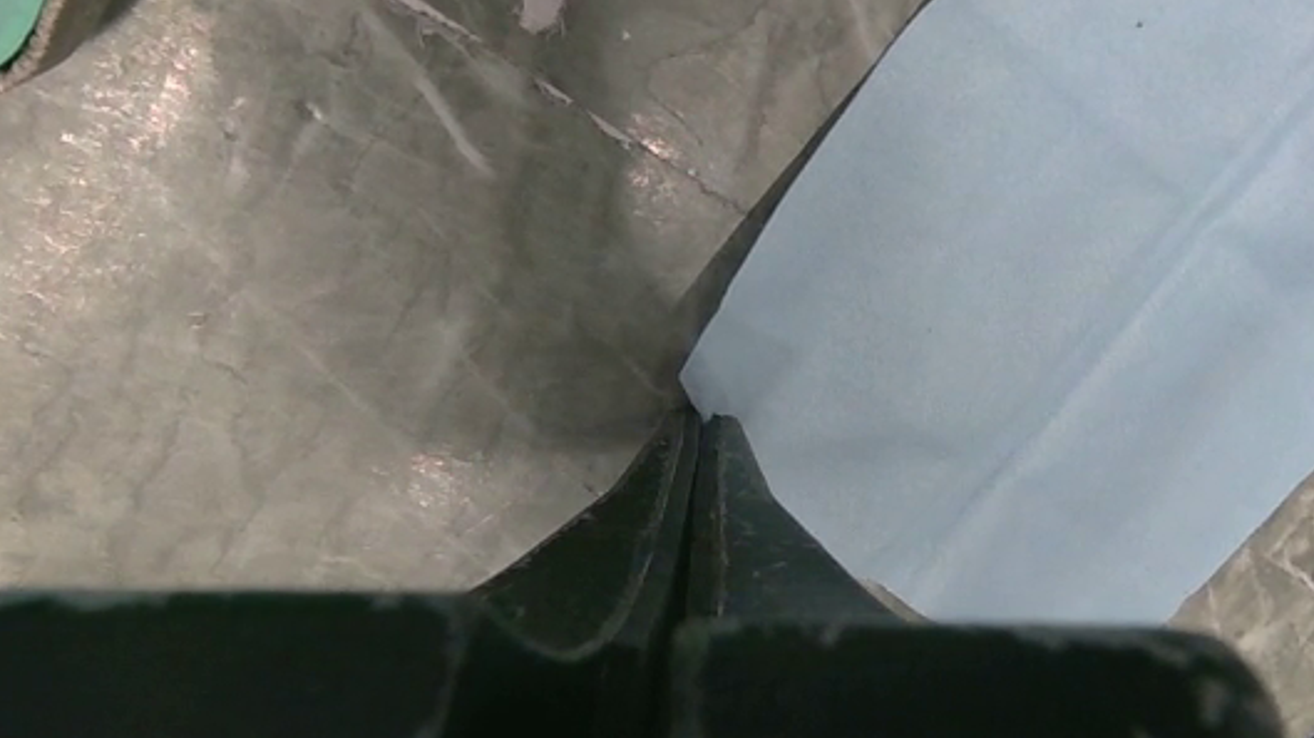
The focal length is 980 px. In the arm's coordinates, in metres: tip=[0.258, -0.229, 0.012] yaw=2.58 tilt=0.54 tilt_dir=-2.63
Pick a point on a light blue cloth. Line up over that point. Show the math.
Light blue cloth: at (1163, 195)
Where the gripper would land: (699, 422)
Gap right in the image ~ 0.078 m
Gap up in the image ~ 0.032 m
Image right, in the arm's axes = (cos(yaw), sin(yaw)) = (cos(2.58), sin(2.58)) = (-0.846, 0.533)
Image up, in the arm's axes = (-sin(yaw), cos(yaw)) = (-0.533, -0.846)
Move = gap right * image right + gap up * image up = 0.078 * (-0.846, 0.533) + 0.032 * (-0.533, -0.846) = (-0.083, 0.015) m
Goal = tip + move = (0.258, -0.229) + (-0.083, 0.015) = (0.175, -0.214) m
Length of the move = sqrt((-0.083)**2 + 0.015**2) = 0.084 m
Lined up before the move (within 0.02 m)? 0.084 >= 0.02, so no
